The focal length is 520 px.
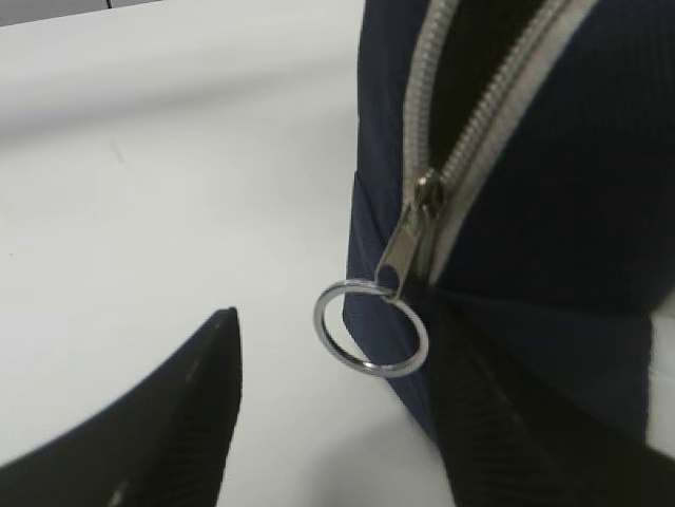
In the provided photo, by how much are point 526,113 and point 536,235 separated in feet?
0.087

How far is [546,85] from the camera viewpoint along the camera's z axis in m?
0.091

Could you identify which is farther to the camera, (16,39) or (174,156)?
(16,39)

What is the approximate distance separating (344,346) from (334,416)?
3.4cm

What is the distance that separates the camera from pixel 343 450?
195 millimetres

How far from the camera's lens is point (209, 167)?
0.351 m

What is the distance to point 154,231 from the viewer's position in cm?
29.8

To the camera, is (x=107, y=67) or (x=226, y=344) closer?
(x=226, y=344)

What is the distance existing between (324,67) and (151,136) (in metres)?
0.181

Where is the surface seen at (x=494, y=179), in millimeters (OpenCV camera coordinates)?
(30, -11, 102)

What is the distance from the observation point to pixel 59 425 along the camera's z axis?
0.206 m

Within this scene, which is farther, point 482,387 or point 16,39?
point 16,39

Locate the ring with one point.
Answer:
(371,329)

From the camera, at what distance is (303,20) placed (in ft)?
1.934

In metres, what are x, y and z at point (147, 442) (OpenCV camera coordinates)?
(-0.025, 0.027, 0.069)

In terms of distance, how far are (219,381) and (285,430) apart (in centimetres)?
11.4

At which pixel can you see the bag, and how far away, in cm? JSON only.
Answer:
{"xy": [591, 211], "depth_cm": 10.2}

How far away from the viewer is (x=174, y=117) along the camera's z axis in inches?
16.04

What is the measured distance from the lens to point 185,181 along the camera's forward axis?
338 mm
